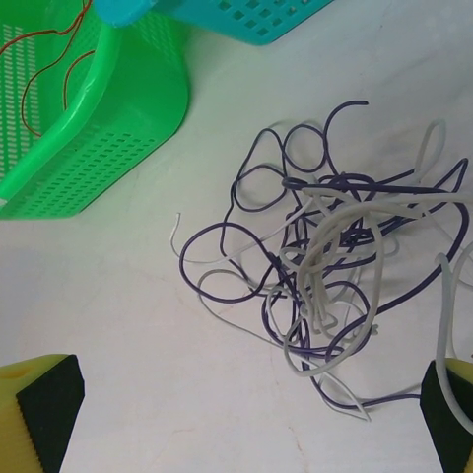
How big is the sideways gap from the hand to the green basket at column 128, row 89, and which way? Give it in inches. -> left: 3.0
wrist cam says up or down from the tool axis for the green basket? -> up
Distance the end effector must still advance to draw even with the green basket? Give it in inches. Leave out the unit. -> 7.4
